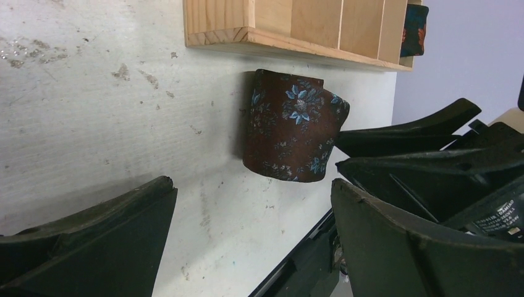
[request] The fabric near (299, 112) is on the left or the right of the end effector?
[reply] Right
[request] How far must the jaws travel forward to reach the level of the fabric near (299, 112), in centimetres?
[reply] 5.0 centimetres
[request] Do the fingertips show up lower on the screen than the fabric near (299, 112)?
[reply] Yes
